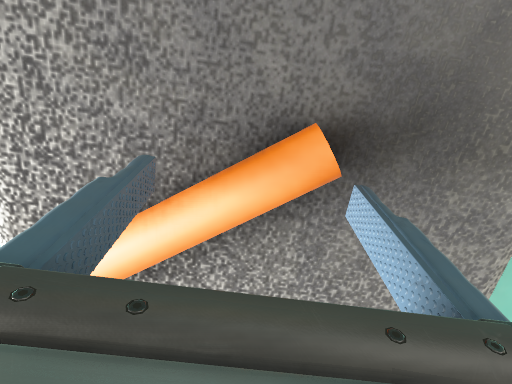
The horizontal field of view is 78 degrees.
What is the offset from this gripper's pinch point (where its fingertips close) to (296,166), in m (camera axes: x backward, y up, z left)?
(0.012, 0.013, -0.026)

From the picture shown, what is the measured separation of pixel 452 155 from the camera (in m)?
0.234

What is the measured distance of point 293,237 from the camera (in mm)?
259

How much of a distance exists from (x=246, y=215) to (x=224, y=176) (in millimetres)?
30

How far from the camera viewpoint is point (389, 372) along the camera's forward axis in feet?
0.206

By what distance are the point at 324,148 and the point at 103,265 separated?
0.560ft

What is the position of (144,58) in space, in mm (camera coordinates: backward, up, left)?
(-207, 88, 73)

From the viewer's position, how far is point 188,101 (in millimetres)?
218

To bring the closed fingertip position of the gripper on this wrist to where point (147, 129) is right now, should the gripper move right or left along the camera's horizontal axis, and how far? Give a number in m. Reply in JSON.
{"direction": "left", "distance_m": 0.076}

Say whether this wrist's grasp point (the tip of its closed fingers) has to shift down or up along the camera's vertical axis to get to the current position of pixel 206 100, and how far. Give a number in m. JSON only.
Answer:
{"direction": "up", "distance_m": 0.060}

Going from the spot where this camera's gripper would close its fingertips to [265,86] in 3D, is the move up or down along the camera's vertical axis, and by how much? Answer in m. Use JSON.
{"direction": "up", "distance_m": 0.069}

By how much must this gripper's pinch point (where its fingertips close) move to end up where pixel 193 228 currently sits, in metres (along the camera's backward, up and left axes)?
(-0.002, -0.027, 0.041)

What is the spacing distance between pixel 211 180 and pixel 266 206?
4.1cm

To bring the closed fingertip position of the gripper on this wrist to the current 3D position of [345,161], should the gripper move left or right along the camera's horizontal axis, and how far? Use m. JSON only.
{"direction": "right", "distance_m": 0.068}

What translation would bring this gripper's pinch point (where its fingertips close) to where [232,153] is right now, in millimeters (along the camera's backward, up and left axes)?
(-24, 25, 16)

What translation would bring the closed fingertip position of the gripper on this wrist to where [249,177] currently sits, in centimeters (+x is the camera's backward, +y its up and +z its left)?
(0.7, 0.6, 0.3)

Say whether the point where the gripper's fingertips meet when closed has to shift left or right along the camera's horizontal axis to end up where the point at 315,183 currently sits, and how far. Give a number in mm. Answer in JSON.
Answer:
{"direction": "right", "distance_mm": 39}

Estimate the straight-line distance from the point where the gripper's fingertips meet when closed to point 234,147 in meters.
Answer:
0.040

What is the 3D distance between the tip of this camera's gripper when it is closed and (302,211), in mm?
60

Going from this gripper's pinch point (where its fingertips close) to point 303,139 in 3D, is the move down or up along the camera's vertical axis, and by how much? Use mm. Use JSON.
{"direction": "up", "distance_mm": 30}
